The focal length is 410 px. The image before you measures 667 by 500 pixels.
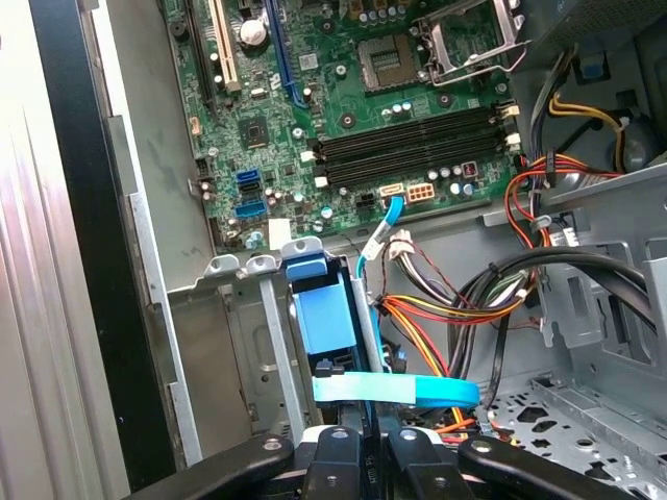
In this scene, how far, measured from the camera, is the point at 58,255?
0.338 metres

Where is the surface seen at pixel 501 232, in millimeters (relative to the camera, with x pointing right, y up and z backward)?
(133, 18, -324)

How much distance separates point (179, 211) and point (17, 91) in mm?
208

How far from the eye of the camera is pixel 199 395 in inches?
9.26

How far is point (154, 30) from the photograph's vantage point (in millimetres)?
298

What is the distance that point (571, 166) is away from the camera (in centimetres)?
27.3

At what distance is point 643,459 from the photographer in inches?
7.72

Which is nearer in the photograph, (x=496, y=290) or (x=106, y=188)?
(x=106, y=188)

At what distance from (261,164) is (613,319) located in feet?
0.933

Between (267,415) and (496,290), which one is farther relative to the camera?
(267,415)

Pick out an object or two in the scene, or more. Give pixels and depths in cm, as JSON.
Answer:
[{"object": "light-blue strip", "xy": [396, 391], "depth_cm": 13.6}]

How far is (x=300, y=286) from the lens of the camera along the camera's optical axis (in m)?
0.172

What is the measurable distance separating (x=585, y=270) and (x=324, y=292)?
160 millimetres

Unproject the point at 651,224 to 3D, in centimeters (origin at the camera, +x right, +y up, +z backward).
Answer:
(15.8, 1.5, -20.2)

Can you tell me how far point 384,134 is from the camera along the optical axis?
311 millimetres

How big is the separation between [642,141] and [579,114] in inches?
3.41

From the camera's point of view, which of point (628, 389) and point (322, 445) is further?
point (628, 389)

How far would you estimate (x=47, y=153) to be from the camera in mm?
339
